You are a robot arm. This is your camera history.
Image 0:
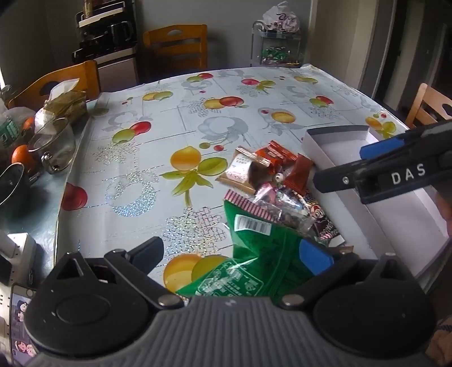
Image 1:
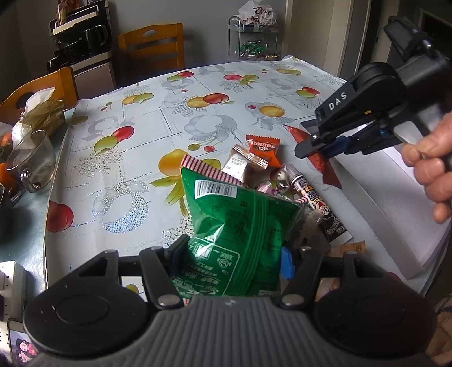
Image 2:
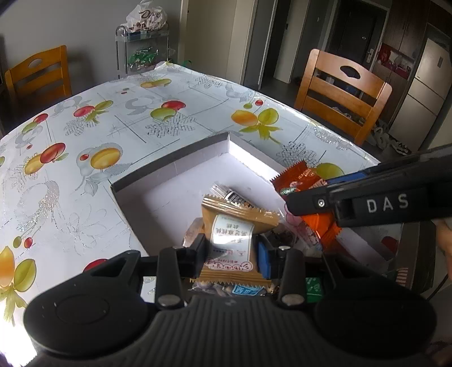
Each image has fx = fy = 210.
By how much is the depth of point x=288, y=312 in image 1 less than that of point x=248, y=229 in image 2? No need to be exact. 9 centimeters
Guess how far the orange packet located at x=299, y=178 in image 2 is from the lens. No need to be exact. 18 centimeters
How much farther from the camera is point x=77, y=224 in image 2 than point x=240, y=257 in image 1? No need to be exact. 10 centimeters
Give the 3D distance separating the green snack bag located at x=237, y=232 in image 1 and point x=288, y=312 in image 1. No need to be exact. 7 centimeters
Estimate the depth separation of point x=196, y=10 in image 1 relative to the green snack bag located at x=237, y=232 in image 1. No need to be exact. 93 centimeters
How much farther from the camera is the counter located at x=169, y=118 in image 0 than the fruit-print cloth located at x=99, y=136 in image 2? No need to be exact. 11 centimeters
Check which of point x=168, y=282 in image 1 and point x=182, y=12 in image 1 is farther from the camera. point x=182, y=12 in image 1
